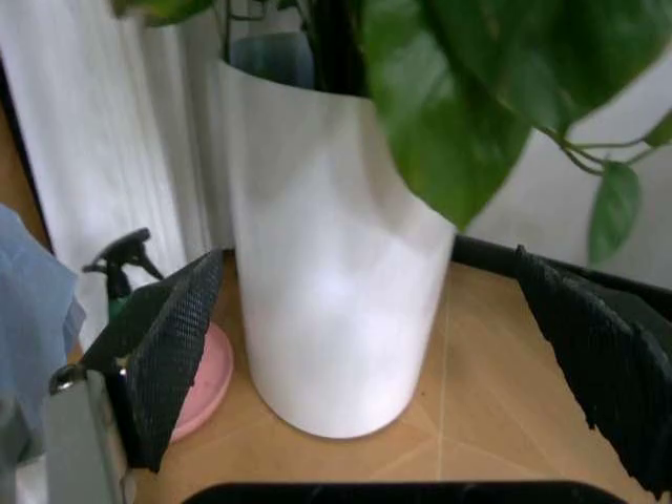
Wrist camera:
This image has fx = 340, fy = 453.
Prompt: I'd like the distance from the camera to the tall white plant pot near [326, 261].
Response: 407 mm

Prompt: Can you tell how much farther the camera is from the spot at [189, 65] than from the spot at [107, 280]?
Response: 91 mm

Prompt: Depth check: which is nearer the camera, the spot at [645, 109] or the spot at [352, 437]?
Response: the spot at [352, 437]

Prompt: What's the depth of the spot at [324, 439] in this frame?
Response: 556 mm

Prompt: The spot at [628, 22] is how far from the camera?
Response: 199 mm

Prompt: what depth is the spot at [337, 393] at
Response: 503 mm

